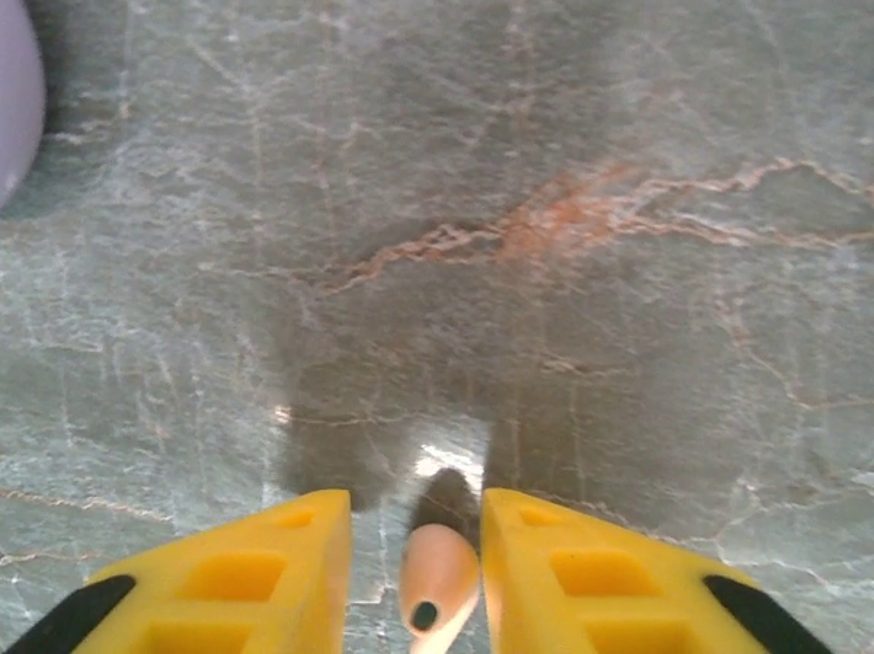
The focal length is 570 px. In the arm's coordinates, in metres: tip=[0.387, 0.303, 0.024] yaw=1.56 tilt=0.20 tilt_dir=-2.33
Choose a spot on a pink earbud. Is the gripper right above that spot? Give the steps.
Pink earbud: at (439, 567)
Going straight down, the gripper lands at: (419, 501)
Error right in the image ≈ 0.004 m
Error up in the image ≈ -0.007 m
Image right, in the arm's axes = (cos(yaw), sin(yaw)) = (cos(1.56), sin(1.56)) = (0.011, 1.000)
Image up, in the arm's axes = (-sin(yaw), cos(yaw)) = (-1.000, 0.011)
Move = error right × image right + error up × image up = 0.004 × (0.011, 1.000) + (-0.007) × (-1.000, 0.011) = (0.007, 0.004) m
Goal = tip + move = (0.387, 0.303) + (0.007, 0.004) = (0.394, 0.307) m
Length of the move = √(0.007² + 0.004²) = 0.008 m
Lined up (within 0.02 m)? 0.008 < 0.02, so yes
